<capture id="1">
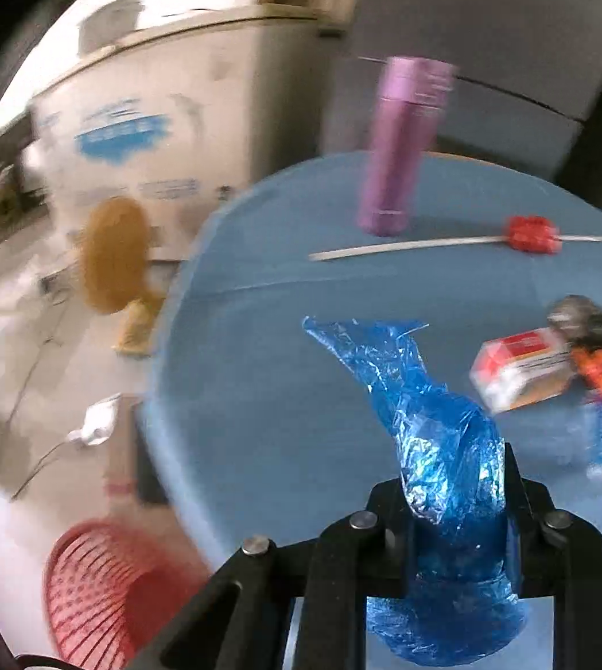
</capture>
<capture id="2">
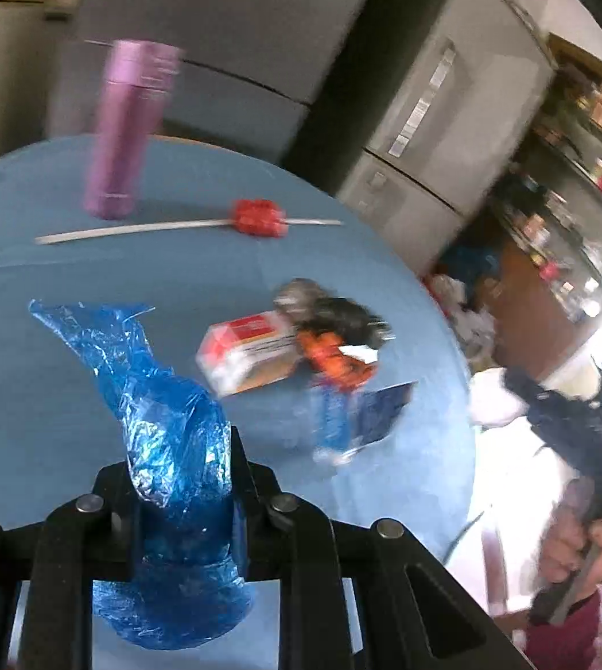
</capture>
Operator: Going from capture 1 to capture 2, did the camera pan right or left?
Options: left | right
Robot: right
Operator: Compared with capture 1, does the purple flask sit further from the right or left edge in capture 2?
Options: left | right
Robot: right
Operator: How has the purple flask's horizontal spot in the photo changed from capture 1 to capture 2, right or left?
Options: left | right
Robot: left
